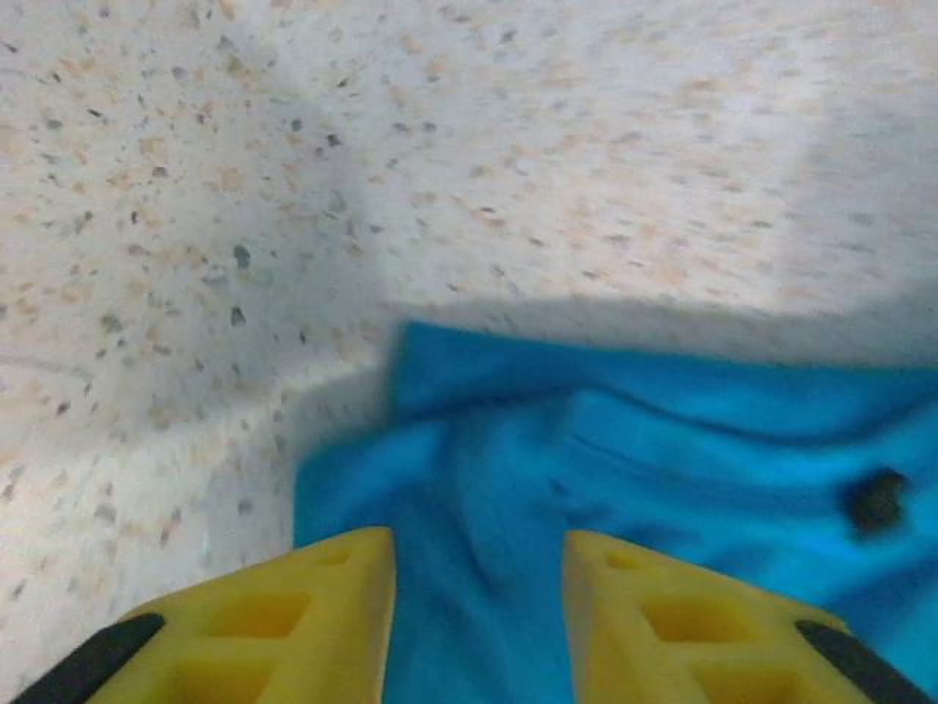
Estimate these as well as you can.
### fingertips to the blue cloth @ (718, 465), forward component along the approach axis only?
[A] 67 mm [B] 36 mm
B

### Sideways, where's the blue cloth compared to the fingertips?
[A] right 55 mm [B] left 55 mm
A

